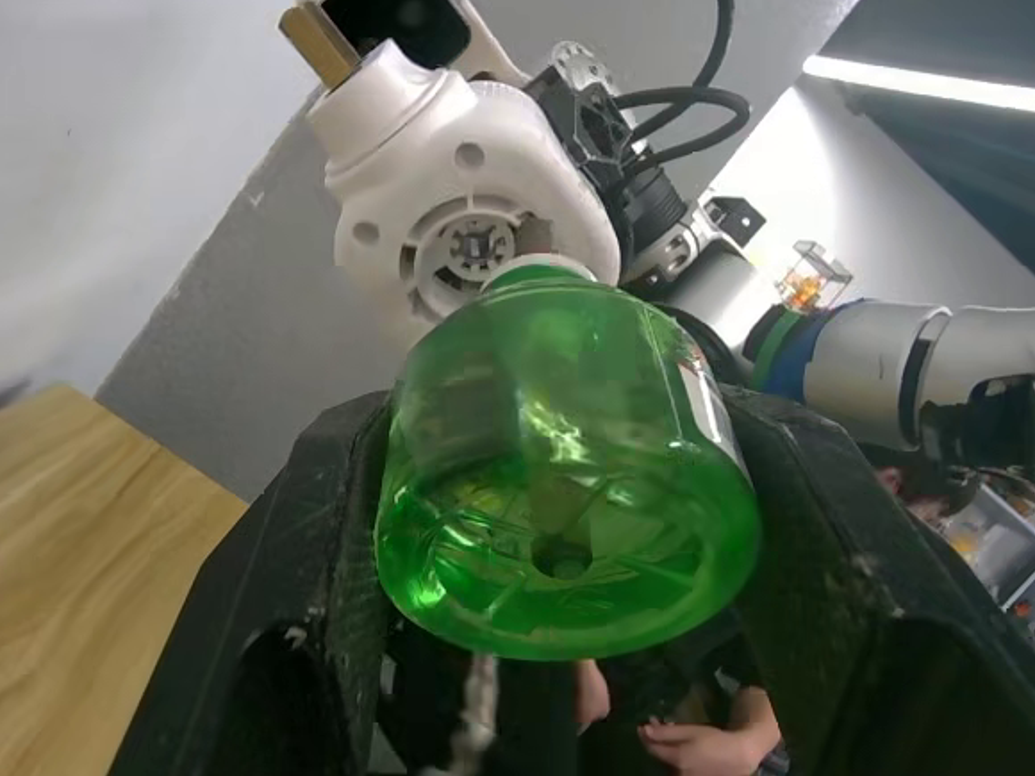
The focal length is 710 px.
estimated depth of the green bottle seen at (570,512) (centimeters) ... 7
the green bottle seen at (570,512) measured width (centimeters) ... 4
